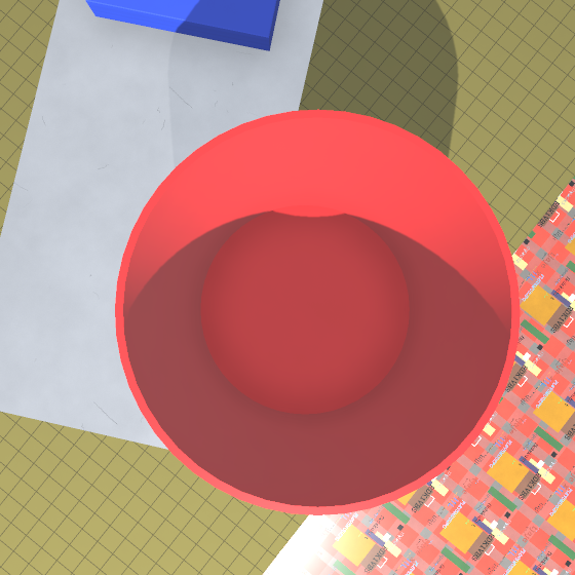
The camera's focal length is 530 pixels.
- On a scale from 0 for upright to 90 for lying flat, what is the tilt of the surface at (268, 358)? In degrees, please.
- about 90 degrees
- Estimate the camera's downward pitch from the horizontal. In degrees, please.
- about 88 degrees
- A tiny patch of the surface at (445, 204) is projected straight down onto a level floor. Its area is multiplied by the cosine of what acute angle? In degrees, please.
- about 88 degrees
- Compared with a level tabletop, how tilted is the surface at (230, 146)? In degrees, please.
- about 89 degrees
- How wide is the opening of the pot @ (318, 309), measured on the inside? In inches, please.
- about 9 inches
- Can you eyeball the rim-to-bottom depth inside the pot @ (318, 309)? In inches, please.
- about 7 inches
